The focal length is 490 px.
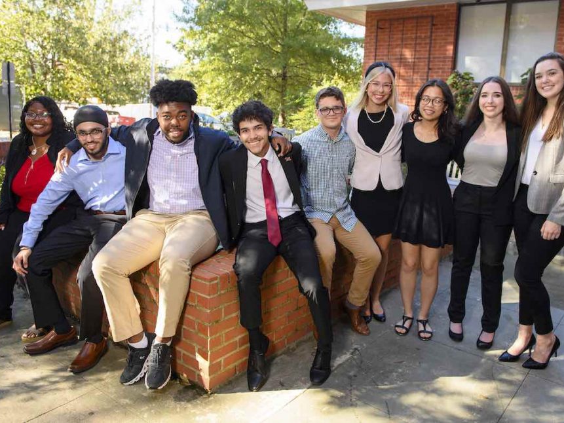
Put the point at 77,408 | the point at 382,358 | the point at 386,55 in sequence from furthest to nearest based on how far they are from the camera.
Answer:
the point at 386,55 > the point at 382,358 > the point at 77,408

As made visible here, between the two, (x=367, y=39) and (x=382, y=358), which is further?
(x=367, y=39)

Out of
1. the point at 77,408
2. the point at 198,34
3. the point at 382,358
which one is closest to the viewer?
the point at 77,408

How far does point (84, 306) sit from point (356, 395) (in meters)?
1.79

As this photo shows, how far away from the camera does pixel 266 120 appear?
3.22 meters

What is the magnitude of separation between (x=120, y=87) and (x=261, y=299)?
21694 millimetres

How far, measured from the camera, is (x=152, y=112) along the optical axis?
27090mm

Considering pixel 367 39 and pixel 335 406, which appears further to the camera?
pixel 367 39

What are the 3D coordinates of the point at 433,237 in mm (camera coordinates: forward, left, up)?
(3501, -1099, -188)

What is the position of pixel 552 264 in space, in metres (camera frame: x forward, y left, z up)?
(5.53, -3.13, -0.62)

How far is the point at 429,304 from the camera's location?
3.74 meters

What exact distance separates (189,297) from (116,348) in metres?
0.94

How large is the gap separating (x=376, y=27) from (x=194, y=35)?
7.15 m

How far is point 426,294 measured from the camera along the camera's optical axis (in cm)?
373

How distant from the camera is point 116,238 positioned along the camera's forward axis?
3.09 m

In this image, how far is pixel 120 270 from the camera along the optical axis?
9.75ft

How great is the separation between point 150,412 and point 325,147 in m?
2.06

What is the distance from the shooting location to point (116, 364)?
10.7ft

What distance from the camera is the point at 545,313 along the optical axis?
3235mm

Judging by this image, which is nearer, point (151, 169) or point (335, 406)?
point (335, 406)

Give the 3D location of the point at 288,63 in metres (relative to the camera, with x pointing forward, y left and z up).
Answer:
(15.56, -0.21, 4.72)

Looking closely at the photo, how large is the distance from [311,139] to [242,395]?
1807 millimetres

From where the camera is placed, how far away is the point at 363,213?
371 cm
